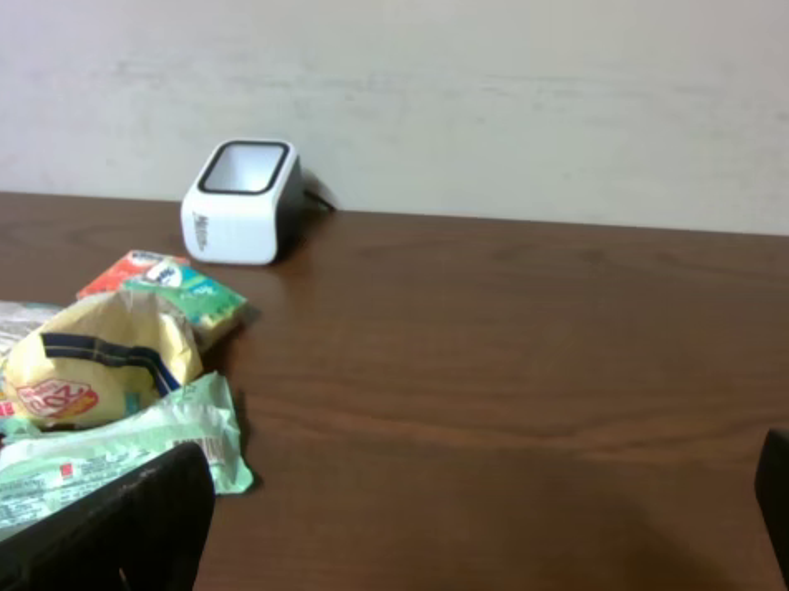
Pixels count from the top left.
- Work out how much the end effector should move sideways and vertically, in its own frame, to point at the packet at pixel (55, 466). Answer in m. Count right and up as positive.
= [-0.208, -0.118]
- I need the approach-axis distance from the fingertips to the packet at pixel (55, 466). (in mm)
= 131
